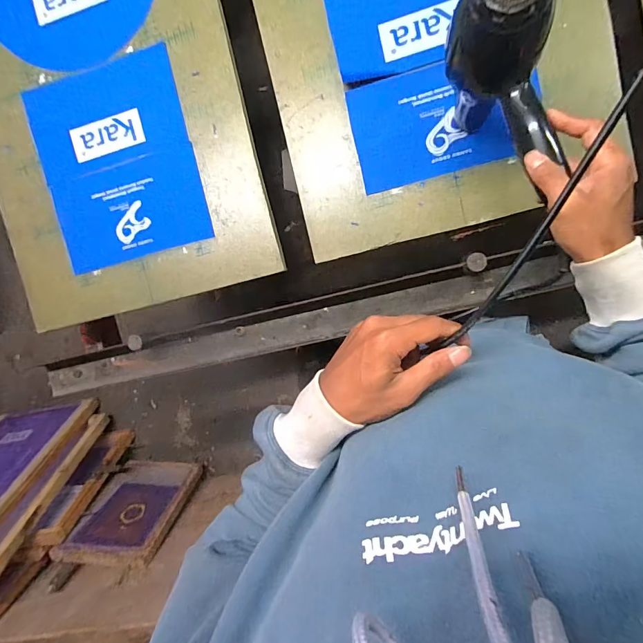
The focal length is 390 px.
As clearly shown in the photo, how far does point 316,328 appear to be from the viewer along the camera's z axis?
1.972 ft

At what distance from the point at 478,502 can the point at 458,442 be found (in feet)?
0.198

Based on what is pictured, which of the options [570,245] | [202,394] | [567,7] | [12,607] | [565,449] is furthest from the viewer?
[202,394]

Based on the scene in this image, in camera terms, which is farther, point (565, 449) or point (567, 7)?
point (567, 7)

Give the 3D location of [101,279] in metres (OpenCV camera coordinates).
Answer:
(-0.367, -0.070, 0.643)

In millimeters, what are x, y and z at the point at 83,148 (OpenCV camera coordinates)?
(-380, -276, 616)

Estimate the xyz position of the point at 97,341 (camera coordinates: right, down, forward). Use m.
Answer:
(-0.440, 0.039, 0.758)

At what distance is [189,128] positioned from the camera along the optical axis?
1.924 ft

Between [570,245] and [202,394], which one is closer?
[570,245]

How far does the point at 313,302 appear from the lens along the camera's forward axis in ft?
1.908

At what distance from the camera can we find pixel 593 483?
20.1 cm

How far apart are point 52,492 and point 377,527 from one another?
142.4 centimetres

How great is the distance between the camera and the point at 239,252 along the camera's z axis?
0.599 m

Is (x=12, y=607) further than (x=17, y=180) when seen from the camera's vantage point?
Yes

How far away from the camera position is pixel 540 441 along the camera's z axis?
9.74 inches

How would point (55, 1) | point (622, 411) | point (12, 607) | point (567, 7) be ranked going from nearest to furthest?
point (622, 411)
point (567, 7)
point (55, 1)
point (12, 607)

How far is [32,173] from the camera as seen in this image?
0.632 meters

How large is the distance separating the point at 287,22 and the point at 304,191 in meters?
0.232

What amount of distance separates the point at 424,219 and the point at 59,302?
613 millimetres

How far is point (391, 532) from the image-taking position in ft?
0.721

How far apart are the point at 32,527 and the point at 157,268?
1063mm

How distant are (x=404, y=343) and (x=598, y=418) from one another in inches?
5.36

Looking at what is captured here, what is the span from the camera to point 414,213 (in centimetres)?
55.2
